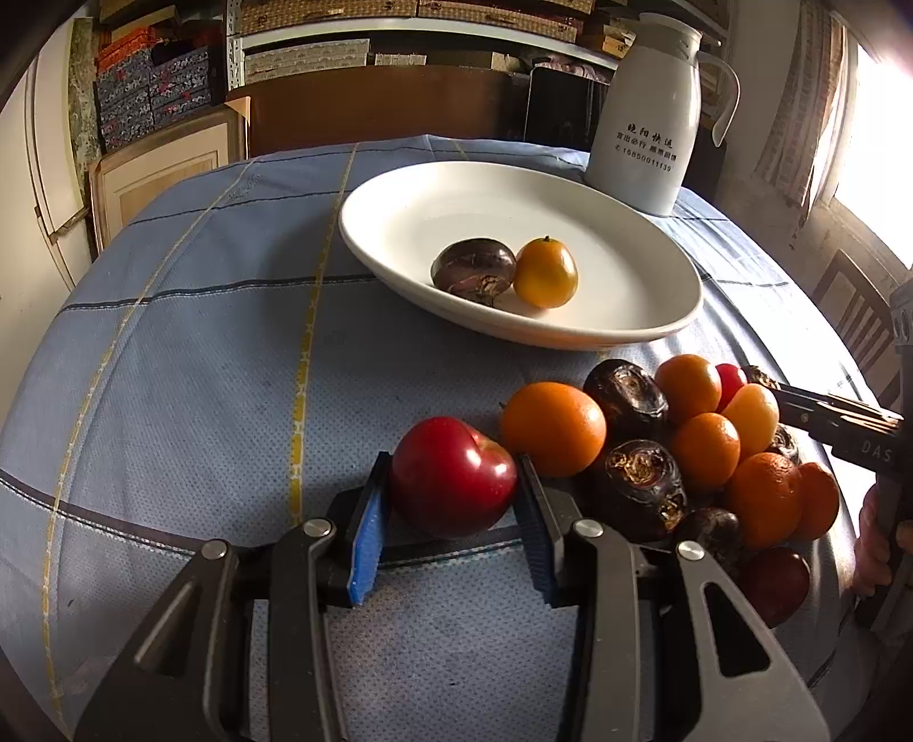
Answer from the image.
Input: In 'the white thermos jug at (651, 112) is ___ the camera than the dark purple fruit at (473, 269)', which phrase, closer to or farther from, would make the sentence right? Answer in JSON.
Output: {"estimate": "farther from"}
Input: To bring the camera into contact with one of the red fruit at (451, 478) or the white thermos jug at (651, 112), which needs more travel? Answer in JSON.
Output: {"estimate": "the white thermos jug"}
Input: If you pan a magnifier upward starting at the photo's bottom edge, which of the white thermos jug at (651, 112) or the red fruit at (451, 478) does it pass over first? Answer in JSON.
Output: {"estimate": "the red fruit"}
Input: If you counted objects on each side of the photo's vertical midline, which side's count, right or left, would include the white plate at (638, 289)? Answer in JSON.
Output: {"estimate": "right"}
Input: A gripper starting at the camera moves straight at a fixed speed. Which of the red fruit at (451, 478) or the dark purple fruit at (473, 269) takes more time to reach? Answer in JSON.
Output: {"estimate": "the dark purple fruit"}
Input: In a horizontally flipped copy of this photo, which side of the dark purple fruit at (473, 269) would the white thermos jug at (651, 112) be on: left or right? Answer in JSON.
Output: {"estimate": "left"}
